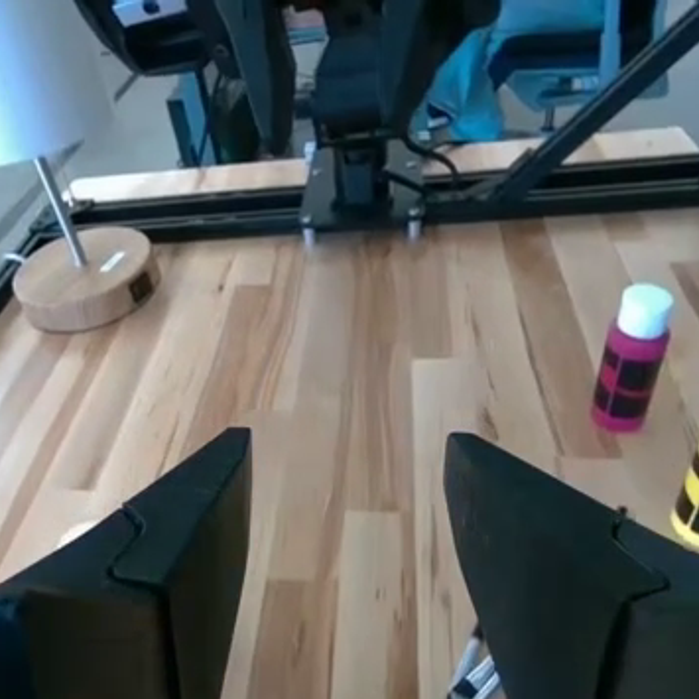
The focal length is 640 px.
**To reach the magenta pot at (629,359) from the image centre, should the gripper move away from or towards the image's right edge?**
Towards

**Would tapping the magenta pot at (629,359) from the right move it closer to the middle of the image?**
Yes

